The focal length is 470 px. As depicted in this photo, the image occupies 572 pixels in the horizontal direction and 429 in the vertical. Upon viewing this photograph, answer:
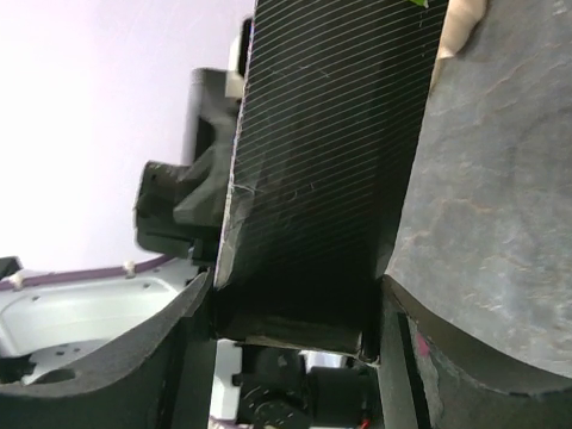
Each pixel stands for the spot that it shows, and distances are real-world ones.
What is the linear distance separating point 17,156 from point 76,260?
0.594 feet

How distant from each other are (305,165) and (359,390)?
1.373ft

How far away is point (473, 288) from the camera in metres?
0.34

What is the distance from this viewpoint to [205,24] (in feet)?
2.21

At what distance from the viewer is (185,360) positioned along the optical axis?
92 mm

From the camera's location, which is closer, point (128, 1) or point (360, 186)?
point (360, 186)

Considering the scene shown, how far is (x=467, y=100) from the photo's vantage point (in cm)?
38.0

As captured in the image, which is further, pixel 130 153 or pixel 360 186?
pixel 130 153

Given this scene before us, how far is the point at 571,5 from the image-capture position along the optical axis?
267mm

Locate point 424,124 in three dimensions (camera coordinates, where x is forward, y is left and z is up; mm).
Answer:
(462, -139, 90)

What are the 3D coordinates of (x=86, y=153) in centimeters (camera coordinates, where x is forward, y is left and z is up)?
(71.4, 30.1, 9.3)

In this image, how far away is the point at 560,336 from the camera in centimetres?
24.3

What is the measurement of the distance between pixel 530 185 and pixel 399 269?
0.21 m

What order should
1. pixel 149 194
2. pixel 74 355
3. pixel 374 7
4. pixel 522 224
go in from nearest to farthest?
pixel 374 7
pixel 522 224
pixel 149 194
pixel 74 355

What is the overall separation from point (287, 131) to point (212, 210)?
142mm

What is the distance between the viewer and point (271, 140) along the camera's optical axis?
0.12 m

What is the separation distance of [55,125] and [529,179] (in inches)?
25.69

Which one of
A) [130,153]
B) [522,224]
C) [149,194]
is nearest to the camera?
[522,224]

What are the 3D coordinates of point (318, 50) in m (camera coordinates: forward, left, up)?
(0.119, -0.008, 0.042)

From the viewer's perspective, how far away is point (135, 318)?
1.306ft

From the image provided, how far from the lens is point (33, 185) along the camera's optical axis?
722 mm

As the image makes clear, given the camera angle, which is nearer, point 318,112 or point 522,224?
point 318,112

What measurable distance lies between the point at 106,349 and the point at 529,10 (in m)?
0.34
